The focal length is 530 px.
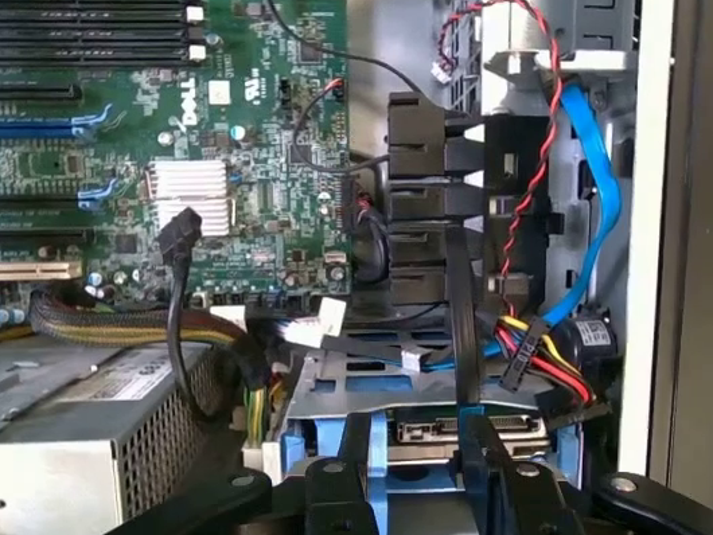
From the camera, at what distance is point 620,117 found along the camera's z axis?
0.196 metres

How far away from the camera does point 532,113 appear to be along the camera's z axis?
24.0cm

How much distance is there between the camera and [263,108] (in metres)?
0.321

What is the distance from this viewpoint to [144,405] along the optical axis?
0.222m

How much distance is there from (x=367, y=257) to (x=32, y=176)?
206 mm

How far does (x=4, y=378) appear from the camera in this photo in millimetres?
249

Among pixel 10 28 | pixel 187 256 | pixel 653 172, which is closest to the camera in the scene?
pixel 653 172

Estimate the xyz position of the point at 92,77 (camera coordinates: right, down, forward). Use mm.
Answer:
(-154, -111, 317)

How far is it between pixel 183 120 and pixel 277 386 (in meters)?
0.167

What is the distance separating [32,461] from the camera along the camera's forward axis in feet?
0.619

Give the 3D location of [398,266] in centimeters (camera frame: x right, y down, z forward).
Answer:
(2.1, 0.0, 25.8)

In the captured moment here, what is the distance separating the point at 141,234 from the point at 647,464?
0.292 m

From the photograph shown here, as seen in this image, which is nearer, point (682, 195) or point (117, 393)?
point (682, 195)

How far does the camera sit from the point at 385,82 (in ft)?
1.078

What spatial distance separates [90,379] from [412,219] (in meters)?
0.171

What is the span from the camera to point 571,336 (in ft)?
0.711

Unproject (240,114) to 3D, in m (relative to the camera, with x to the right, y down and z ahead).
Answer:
(-0.069, -0.091, 0.321)

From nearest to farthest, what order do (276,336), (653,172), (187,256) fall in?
(653,172)
(187,256)
(276,336)

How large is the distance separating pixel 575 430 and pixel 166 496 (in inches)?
7.00

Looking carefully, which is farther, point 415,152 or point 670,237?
point 415,152

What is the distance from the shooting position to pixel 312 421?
0.203 m

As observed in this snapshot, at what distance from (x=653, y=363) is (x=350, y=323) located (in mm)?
148

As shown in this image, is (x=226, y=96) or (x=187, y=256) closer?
(x=187, y=256)
